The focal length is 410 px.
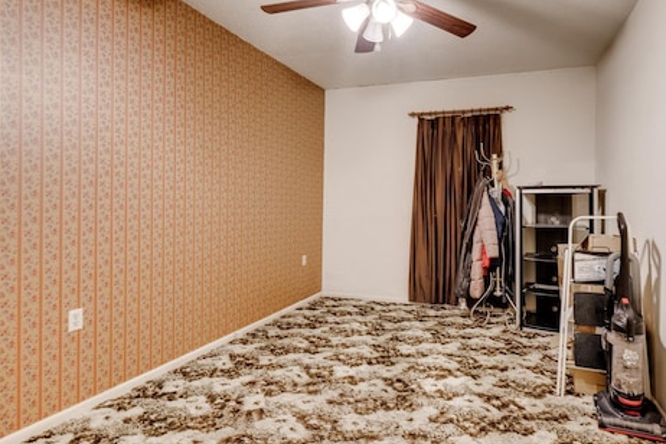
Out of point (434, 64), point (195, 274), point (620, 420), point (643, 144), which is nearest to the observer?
point (620, 420)

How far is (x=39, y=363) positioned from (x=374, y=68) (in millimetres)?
3398

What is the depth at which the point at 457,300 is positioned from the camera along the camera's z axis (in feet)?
14.1

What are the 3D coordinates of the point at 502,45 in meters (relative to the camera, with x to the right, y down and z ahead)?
(1.47, -1.53, 3.26)

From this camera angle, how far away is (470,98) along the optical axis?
13.8 feet

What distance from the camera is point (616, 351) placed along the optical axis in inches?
75.4

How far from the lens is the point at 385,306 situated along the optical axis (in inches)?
174

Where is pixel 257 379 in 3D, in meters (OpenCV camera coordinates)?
(-0.45, 0.98, 2.70)

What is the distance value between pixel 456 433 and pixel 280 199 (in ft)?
8.82

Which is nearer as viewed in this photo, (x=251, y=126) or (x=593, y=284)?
(x=593, y=284)

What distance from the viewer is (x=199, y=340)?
3.17m

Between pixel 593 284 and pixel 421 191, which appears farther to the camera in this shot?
pixel 421 191

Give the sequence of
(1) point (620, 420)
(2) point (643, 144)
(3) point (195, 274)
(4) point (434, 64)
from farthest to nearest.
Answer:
(4) point (434, 64), (3) point (195, 274), (2) point (643, 144), (1) point (620, 420)

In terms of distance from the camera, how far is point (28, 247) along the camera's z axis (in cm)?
207

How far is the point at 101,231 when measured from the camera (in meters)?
2.42

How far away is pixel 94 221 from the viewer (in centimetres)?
238

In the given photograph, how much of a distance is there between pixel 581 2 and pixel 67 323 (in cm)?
362

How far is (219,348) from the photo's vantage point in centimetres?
330

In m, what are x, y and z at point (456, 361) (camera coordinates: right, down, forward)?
(0.88, 0.97, 2.85)

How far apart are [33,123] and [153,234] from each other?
92 cm

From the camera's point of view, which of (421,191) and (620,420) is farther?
(421,191)

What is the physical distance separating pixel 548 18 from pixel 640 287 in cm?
197

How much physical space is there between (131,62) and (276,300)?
95.0 inches
